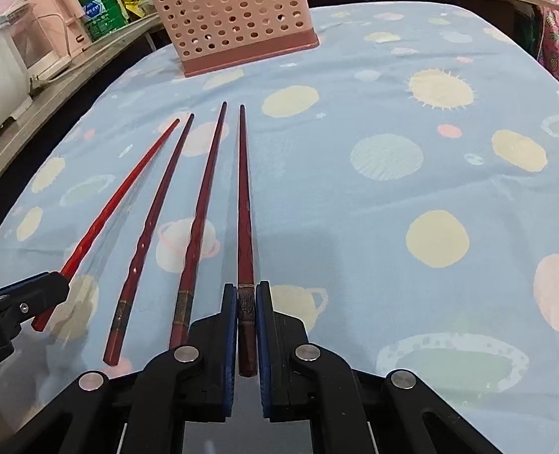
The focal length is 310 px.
**I'd like the distance from the camera to the spot at 443,365.**
10.9 cm

**I'd like the distance from the camera to the spot at 107,246.**
20.1 cm

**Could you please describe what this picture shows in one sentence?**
A black gripper is at a slender dark red stick, with similar sticks lying beside it on a light blue surface with pale spots and a brown perforated container in the background.

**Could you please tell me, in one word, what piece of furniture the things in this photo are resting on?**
Table

**How far into the scene is the spot at 325,336, counting from the camera?**
13.2 cm

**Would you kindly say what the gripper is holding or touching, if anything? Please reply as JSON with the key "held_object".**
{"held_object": "dark red stick"}

**How far away does the dark red chopstick located at 243,202 sit from the point where this was shot?**
19.0 cm

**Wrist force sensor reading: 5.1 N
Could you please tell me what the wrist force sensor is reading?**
The wrist force sensor is reading 5.1 N.

